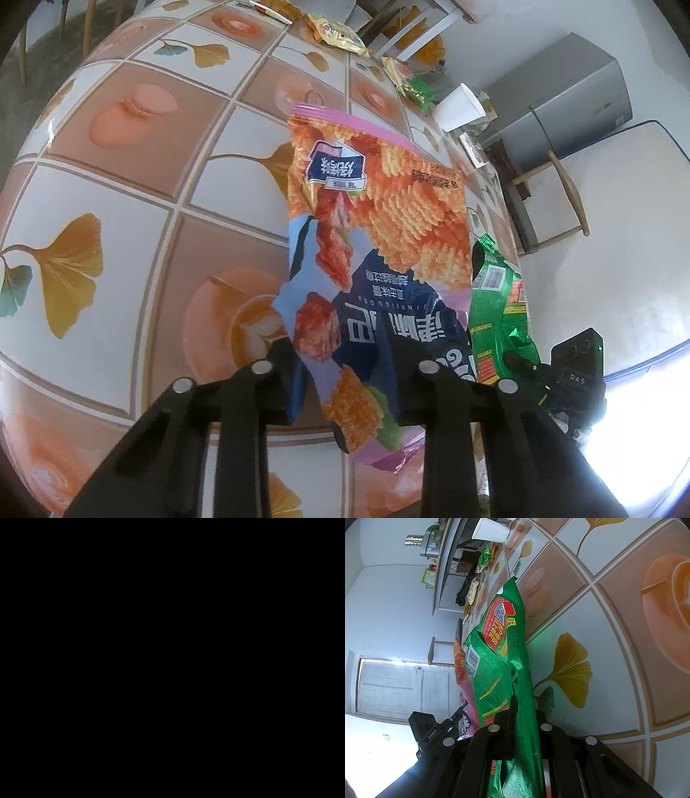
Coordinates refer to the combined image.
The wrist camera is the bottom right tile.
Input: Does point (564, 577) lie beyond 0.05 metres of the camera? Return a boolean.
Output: true
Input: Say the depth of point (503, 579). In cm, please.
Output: approximately 24.7 centimetres
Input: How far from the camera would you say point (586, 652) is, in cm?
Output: approximately 8.8 centimetres
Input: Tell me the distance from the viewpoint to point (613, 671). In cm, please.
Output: approximately 6.9 centimetres
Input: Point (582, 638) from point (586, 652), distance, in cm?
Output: approximately 1.1 centimetres
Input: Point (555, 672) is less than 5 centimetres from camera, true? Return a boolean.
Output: false
